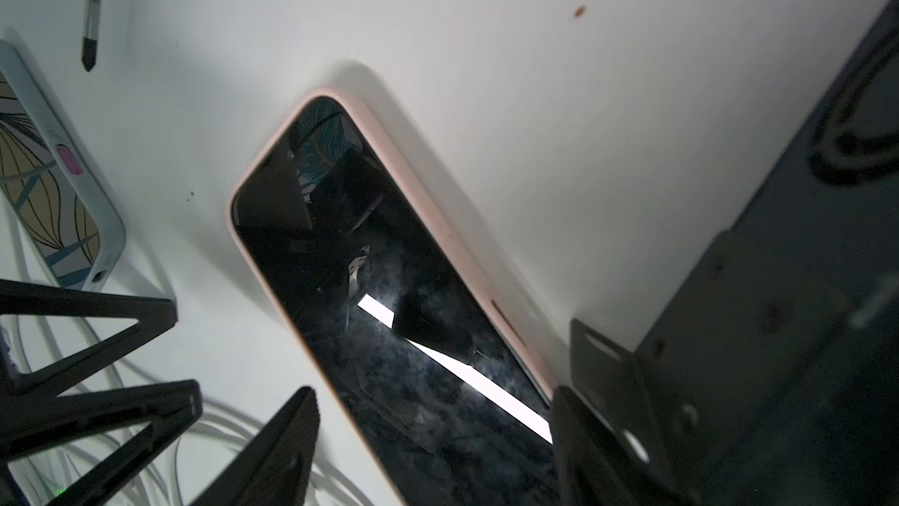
- Work out how far left or right the phone at pixel 63,209 is from the claw. Measure in inches.
- 8.2 in left
- I need the approach-axis distance from the fingertips to the phone at pixel 63,209. Measure in inches.
- 4.0 in
